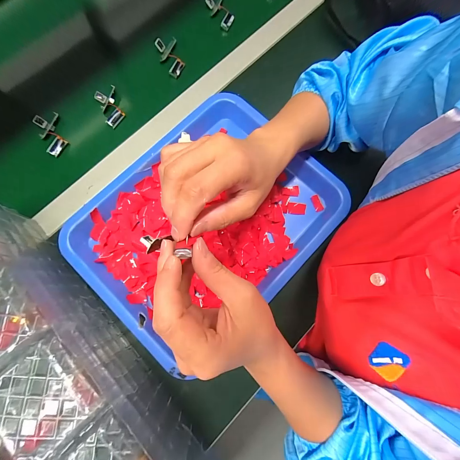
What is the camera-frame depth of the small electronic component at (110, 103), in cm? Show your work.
Edge pixels: (98, 91), (114, 129)
Actual size across the view: about 6.7 cm
Size in the image = sqrt((114 - 98)^2 + (129 - 91)^2) = 41 px
Focal length: about 240 px
Distance from the camera = focal length * actual size / size in the image = 240 * 6.7 / 41 = 39.2 cm
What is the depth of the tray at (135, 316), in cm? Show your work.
Edge pixels: (127, 328), (316, 159)
Actual size across the view: about 35.1 cm
Size in the image = sqrt((316 - 127)^2 + (328 - 159)^2) = 254 px
Distance from the camera = focal length * actual size / size in the image = 240 * 35.1 / 254 = 33.2 cm
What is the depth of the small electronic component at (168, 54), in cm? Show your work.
Edge pixels: (160, 38), (175, 78)
Actual size across the view: about 7.3 cm
Size in the image = sqrt((175 - 160)^2 + (78 - 38)^2) = 43 px
Distance from the camera = focal length * actual size / size in the image = 240 * 7.3 / 43 = 40.7 cm
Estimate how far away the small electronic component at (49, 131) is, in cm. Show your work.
Edge pixels: (36, 114), (57, 157)
Actual size across the view: about 7.5 cm
Size in the image = sqrt((57 - 36)^2 + (157 - 114)^2) = 48 px
Distance from the camera = focal length * actual size / size in the image = 240 * 7.5 / 48 = 37.5 cm
